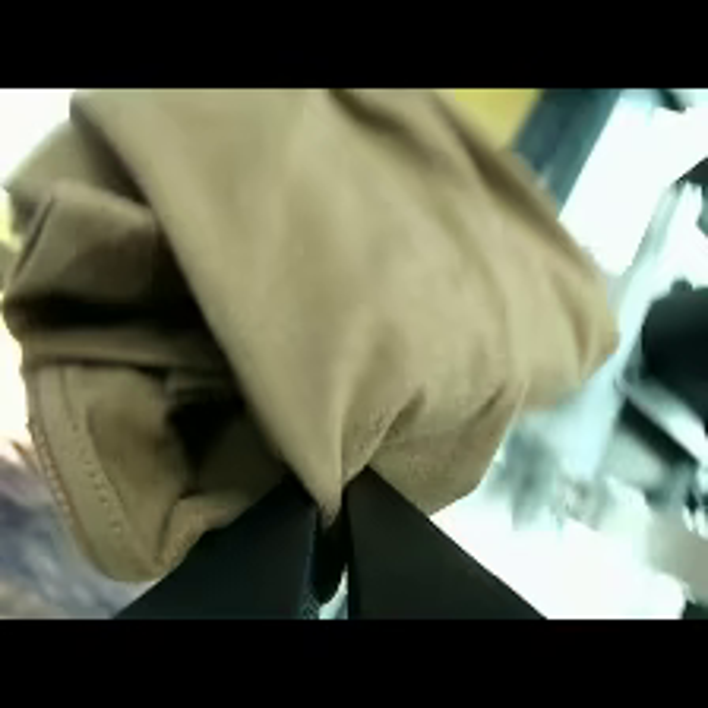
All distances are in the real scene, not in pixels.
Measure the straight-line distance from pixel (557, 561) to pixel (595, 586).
7.0 cm
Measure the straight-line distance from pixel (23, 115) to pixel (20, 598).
26.1 cm
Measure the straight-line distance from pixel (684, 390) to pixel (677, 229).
15.4 cm
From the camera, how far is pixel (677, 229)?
66.6 cm
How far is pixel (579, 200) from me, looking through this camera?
63.5 cm
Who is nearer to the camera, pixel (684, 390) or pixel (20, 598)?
pixel (20, 598)
